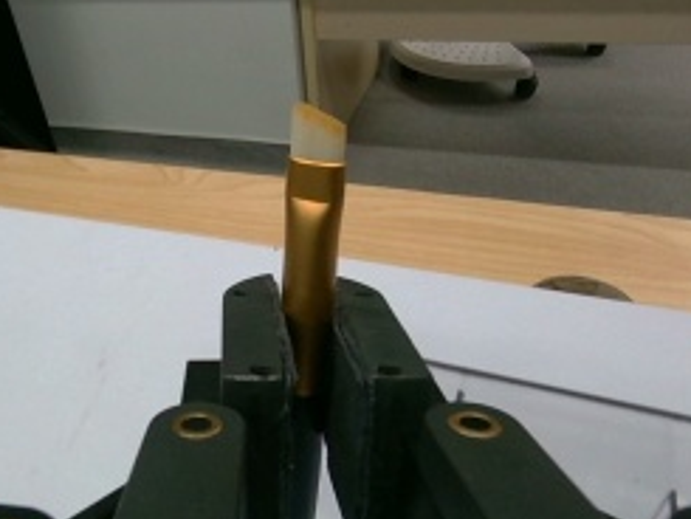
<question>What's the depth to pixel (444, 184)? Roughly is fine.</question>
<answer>roughly 146 centimeters</answer>
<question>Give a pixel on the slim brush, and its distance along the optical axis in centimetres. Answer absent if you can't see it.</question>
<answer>(311, 235), 10 centimeters</answer>
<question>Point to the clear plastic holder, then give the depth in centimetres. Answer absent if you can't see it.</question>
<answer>absent</answer>
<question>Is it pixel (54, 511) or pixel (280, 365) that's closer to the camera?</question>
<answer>pixel (280, 365)</answer>
